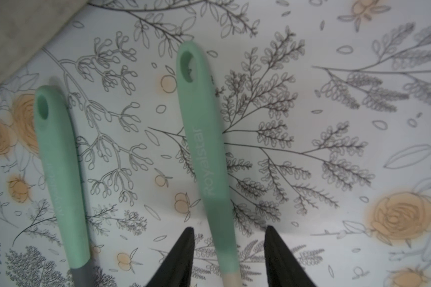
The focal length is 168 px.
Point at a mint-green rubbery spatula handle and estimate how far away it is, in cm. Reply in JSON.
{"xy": [202, 136], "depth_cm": 8.5}
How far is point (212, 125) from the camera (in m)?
0.083
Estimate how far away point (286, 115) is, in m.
0.085
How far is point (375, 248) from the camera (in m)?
0.093
